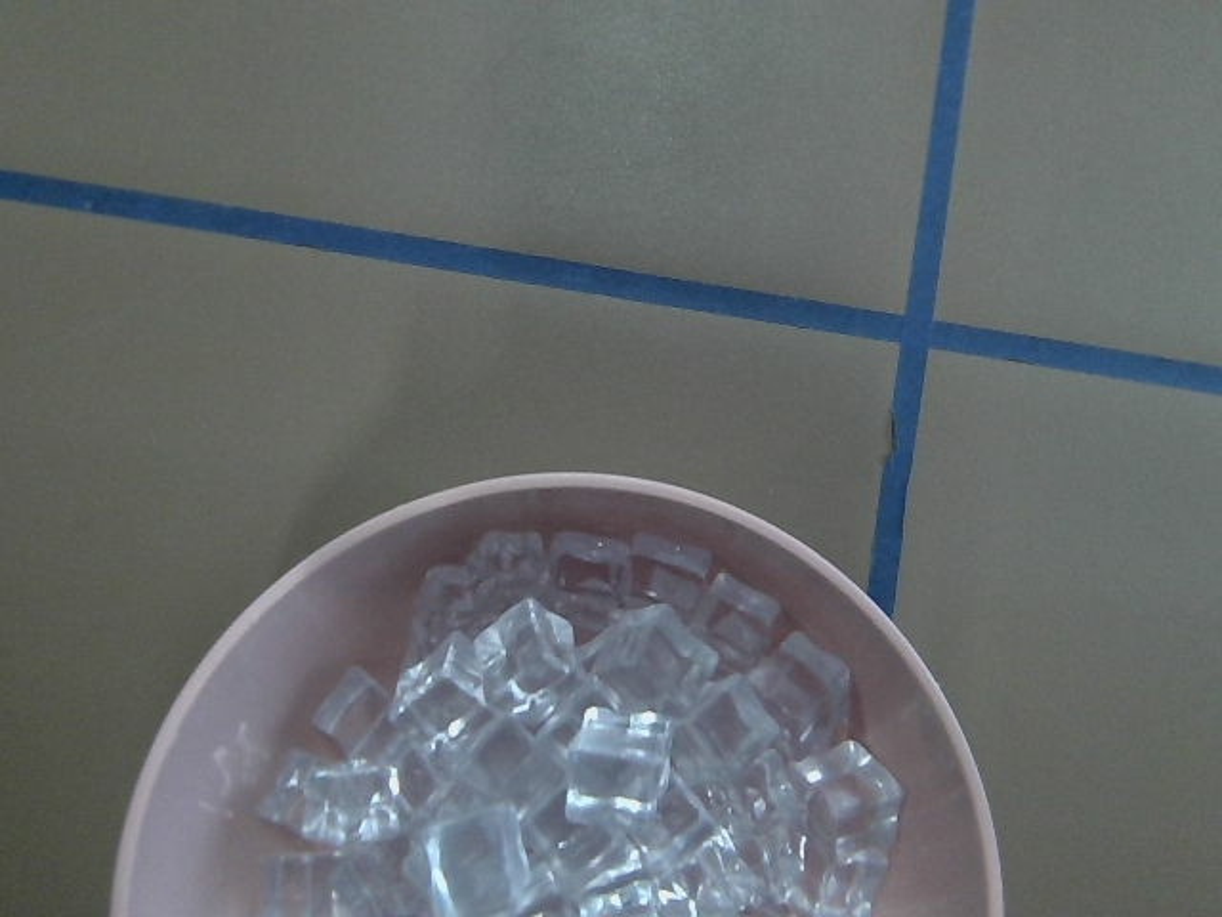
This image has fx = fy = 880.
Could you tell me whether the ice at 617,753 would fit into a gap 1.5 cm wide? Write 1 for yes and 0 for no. 0
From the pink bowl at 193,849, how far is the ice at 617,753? 10.9 cm.
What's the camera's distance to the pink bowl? 22.0 cm.
